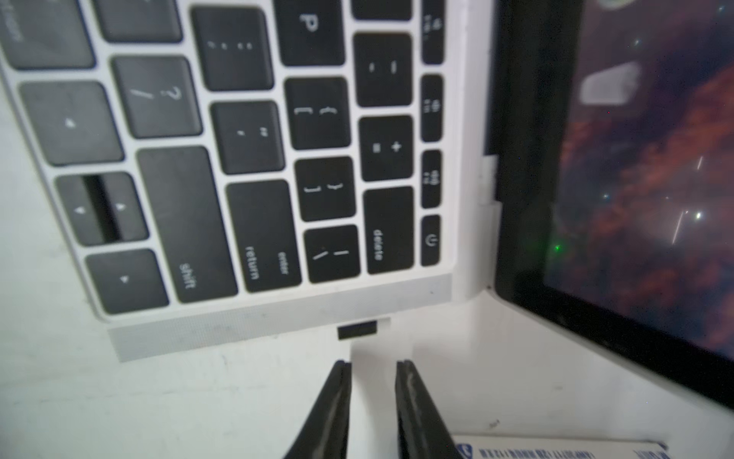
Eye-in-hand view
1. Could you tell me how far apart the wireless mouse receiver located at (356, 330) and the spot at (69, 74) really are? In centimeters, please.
It comes to 9.7 cm.
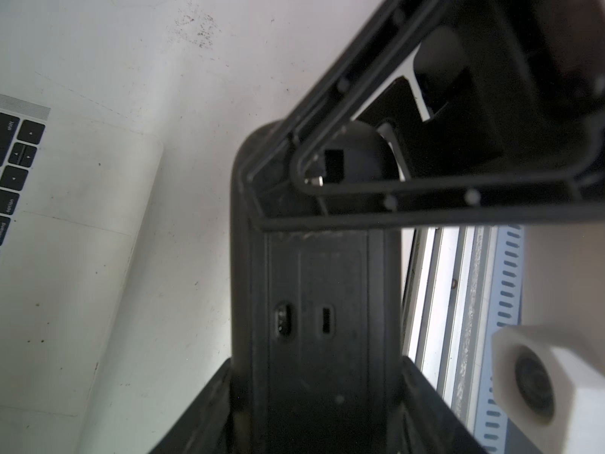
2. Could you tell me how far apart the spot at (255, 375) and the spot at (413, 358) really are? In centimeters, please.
It comes to 24.4 cm.
